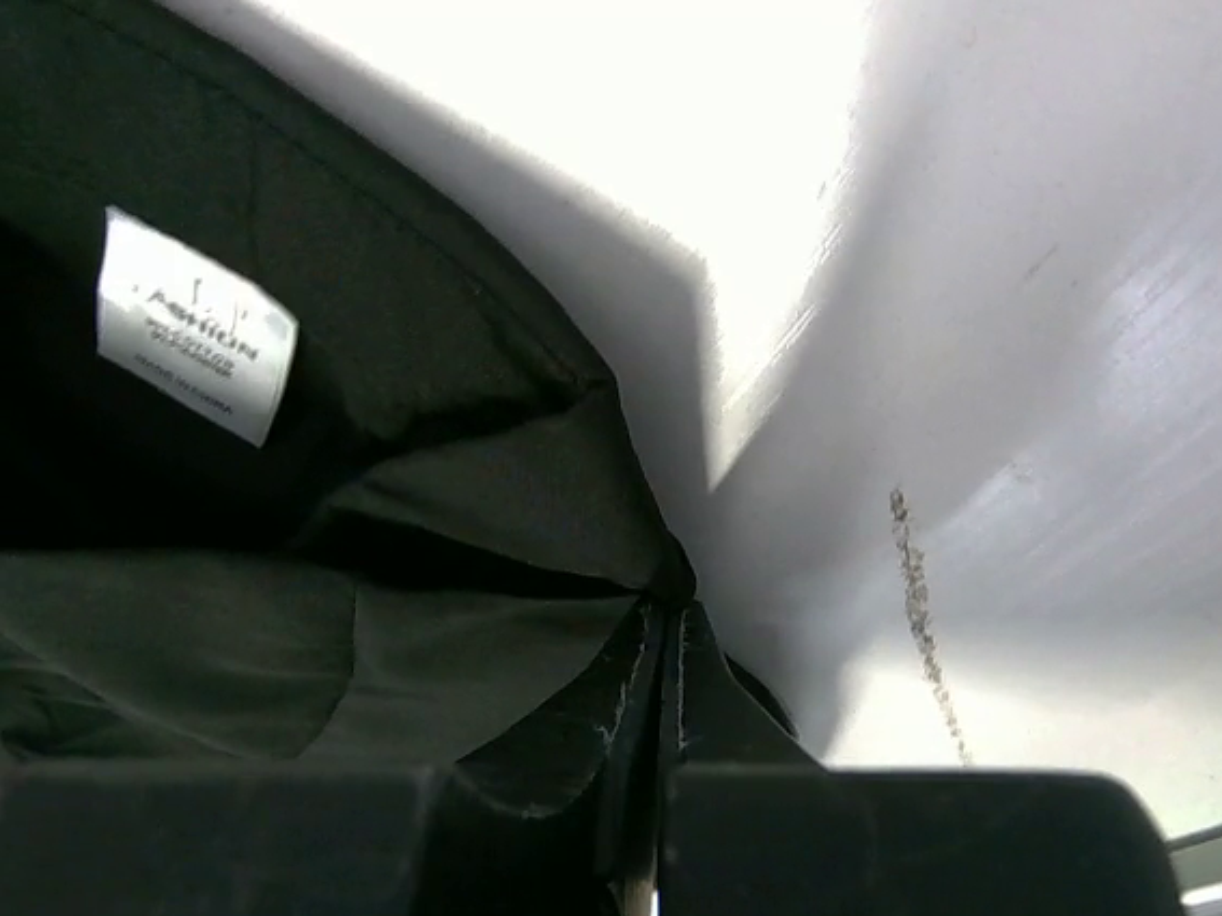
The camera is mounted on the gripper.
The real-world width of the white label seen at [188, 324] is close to 1.2 in.
